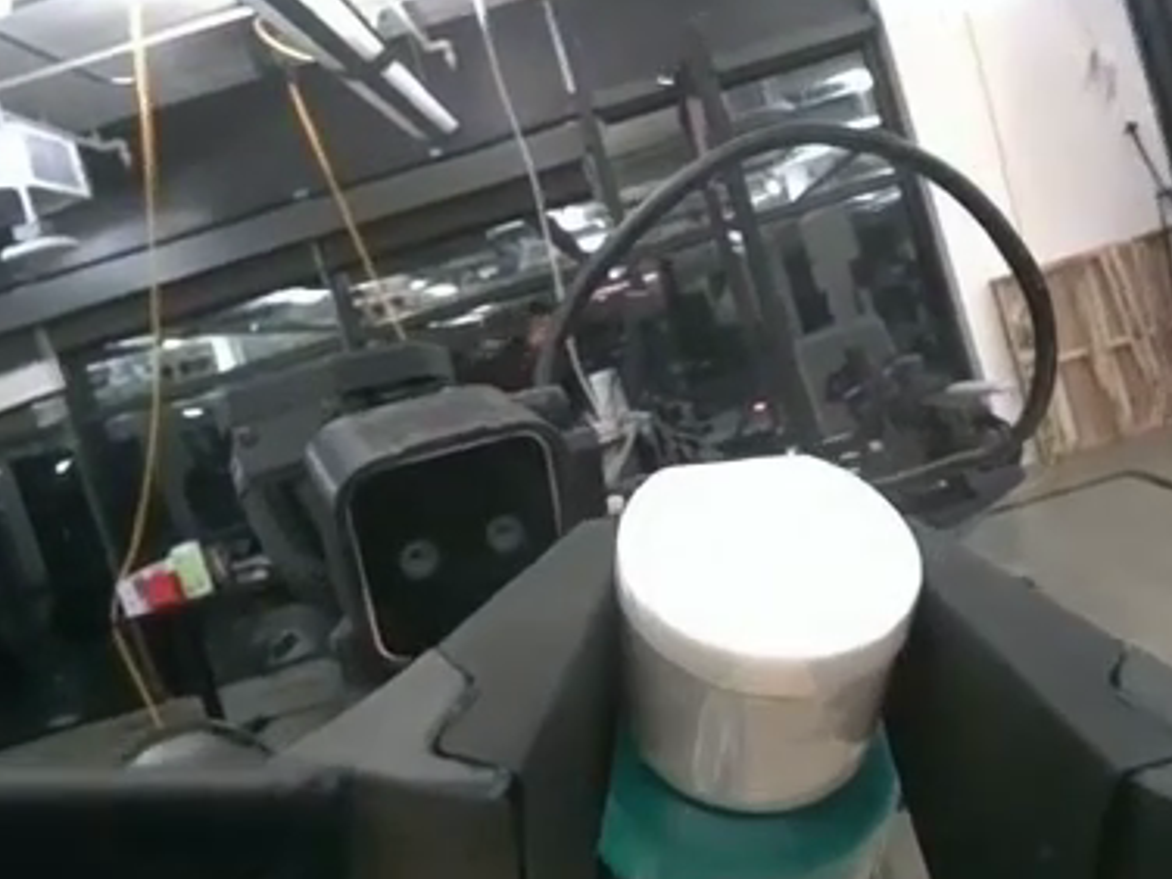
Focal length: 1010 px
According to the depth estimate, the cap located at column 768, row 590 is 9 centimetres from the camera.
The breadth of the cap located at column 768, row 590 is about 2 centimetres.
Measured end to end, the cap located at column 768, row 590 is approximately 3 centimetres.
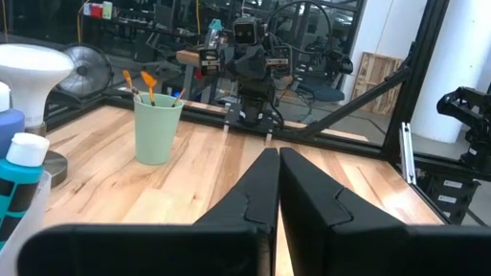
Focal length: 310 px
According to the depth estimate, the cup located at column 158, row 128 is 50 centimetres from the camera.
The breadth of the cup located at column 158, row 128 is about 7 centimetres.
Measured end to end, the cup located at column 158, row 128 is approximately 12 centimetres.
